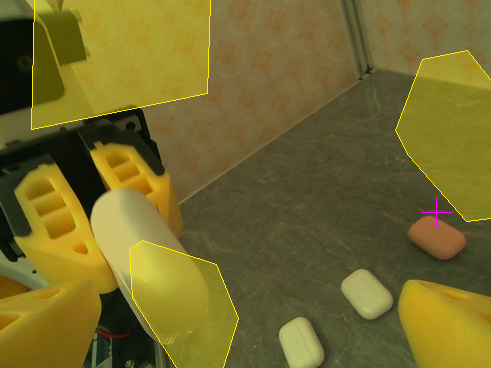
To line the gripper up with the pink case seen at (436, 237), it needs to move 23.3 centimeters to the right.
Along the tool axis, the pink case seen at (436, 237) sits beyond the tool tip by 23.3 centimeters.
